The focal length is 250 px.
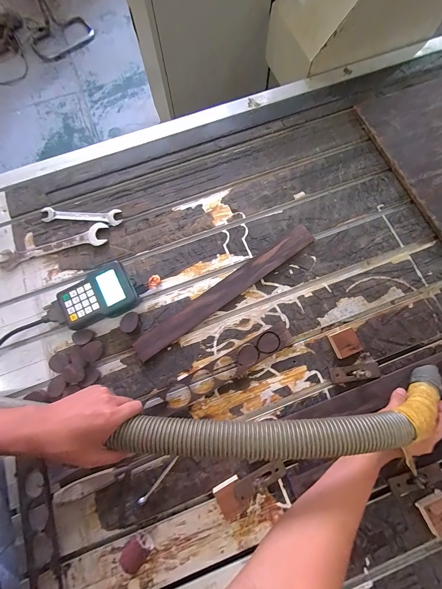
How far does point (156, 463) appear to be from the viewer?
18.64 inches

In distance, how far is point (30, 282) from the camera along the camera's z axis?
588 mm

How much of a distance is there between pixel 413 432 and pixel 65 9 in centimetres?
289.3

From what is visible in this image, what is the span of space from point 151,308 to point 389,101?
0.825 m

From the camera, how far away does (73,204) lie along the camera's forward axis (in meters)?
0.625

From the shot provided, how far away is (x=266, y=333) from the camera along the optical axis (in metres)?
0.527

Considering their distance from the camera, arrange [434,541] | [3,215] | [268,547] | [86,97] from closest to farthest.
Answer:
1. [268,547]
2. [434,541]
3. [3,215]
4. [86,97]

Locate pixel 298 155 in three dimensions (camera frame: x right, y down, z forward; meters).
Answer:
(0.199, -0.355, 0.652)

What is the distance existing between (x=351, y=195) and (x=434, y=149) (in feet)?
0.784

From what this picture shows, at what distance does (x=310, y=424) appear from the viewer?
0.321 metres

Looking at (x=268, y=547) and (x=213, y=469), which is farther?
(x=213, y=469)

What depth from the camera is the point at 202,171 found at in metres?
0.652

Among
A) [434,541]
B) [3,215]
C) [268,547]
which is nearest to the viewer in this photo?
[268,547]

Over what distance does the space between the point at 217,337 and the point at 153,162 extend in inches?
18.79

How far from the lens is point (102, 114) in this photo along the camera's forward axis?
5.623 ft

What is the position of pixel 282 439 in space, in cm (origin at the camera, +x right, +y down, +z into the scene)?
(7.4, 17.5, 30.7)

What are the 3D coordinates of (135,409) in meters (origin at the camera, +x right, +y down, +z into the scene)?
(-0.112, 0.152, 0.336)

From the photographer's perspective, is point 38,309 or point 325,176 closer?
point 38,309

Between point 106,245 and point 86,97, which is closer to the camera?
point 106,245

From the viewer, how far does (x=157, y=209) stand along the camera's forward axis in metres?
0.625

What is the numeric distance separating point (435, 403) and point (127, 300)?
1.899 ft

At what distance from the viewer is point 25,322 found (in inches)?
21.83

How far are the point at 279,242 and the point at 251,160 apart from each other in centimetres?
23.9
